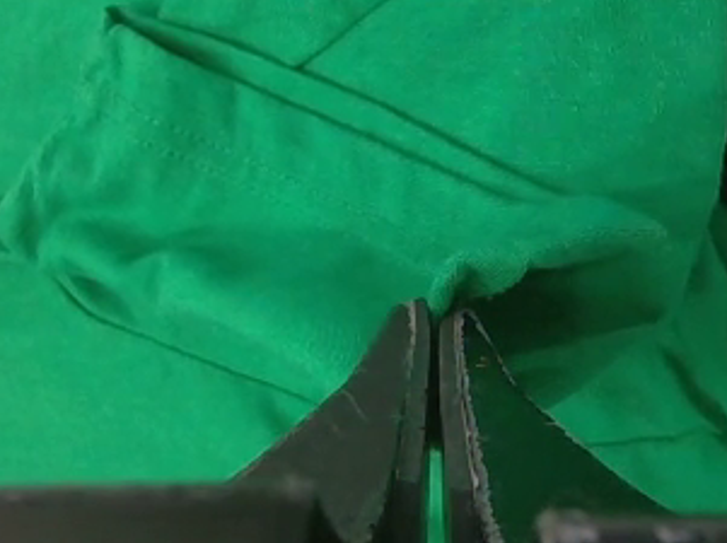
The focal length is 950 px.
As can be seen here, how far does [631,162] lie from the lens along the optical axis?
0.182m

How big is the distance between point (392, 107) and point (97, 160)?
8.7cm

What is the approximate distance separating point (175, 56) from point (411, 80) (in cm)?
6.1

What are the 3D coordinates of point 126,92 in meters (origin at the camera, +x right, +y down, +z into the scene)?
(-0.058, -0.044, 0.238)

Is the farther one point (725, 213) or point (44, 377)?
point (44, 377)

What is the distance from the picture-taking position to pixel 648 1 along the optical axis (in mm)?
172

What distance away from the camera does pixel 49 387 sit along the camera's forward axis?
1.013ft

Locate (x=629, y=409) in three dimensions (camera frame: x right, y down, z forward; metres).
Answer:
(0.055, 0.028, 0.194)

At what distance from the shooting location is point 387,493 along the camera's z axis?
7.9cm

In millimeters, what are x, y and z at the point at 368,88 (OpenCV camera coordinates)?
(1, -41, 211)

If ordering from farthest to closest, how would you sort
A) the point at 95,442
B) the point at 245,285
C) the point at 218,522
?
the point at 95,442
the point at 245,285
the point at 218,522

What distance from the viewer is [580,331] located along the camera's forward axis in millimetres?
187

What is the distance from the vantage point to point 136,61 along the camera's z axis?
0.233 m

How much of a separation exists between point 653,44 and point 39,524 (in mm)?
162

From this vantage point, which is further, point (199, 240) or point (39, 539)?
point (199, 240)

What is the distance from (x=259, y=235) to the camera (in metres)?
0.237

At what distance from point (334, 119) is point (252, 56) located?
0.025m

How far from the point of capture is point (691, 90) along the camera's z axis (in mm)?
172

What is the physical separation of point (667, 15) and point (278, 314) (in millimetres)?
114

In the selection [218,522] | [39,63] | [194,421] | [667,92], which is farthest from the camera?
[194,421]

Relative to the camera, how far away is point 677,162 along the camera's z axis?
0.177 meters

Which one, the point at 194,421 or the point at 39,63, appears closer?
the point at 39,63

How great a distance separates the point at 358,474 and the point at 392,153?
13.5 cm
